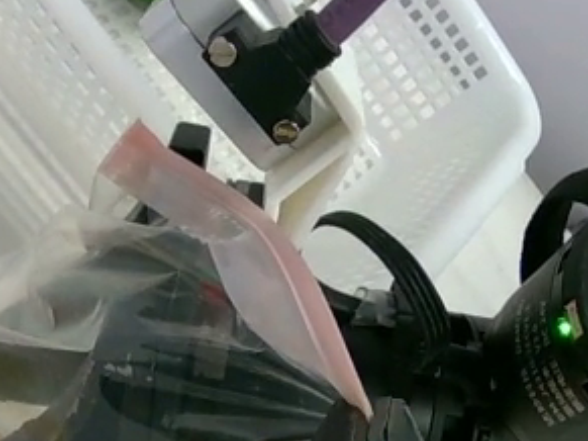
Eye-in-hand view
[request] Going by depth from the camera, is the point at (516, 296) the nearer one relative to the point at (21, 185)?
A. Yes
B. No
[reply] A. Yes
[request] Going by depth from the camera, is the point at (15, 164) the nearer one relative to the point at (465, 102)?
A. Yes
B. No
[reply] A. Yes
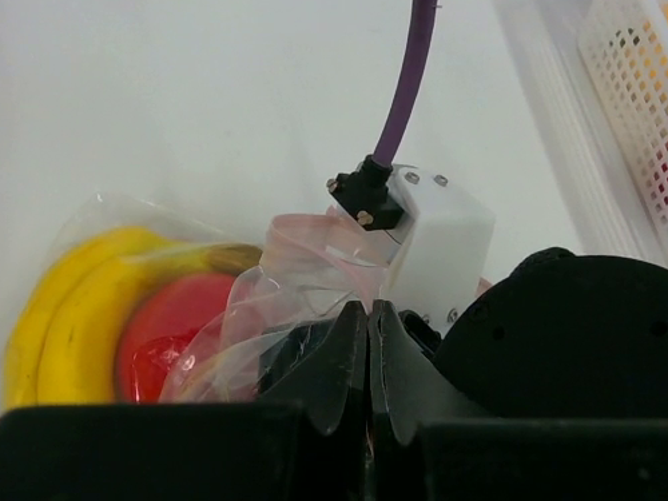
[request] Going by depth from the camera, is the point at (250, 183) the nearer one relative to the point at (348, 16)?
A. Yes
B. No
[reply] A. Yes
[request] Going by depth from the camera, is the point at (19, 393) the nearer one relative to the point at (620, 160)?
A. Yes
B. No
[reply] A. Yes
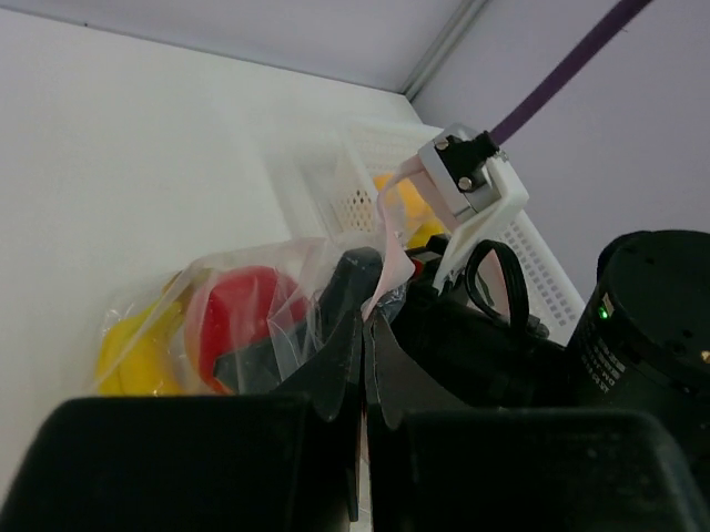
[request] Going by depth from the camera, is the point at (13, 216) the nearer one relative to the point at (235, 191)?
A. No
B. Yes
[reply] B. Yes
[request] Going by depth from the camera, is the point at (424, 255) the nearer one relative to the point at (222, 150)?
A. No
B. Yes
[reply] B. Yes
